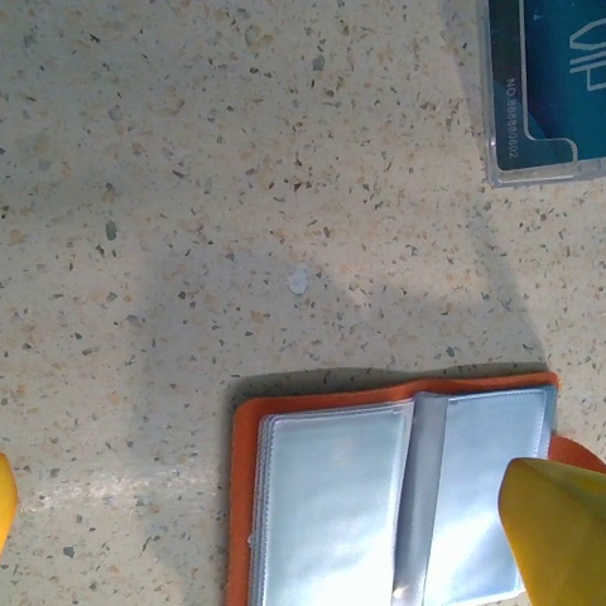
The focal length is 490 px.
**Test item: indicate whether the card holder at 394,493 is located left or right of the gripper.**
That's right.

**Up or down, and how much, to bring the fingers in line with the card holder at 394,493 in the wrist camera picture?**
Just 72 millimeters down.

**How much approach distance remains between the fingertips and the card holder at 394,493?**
About 63 millimeters, forward only.

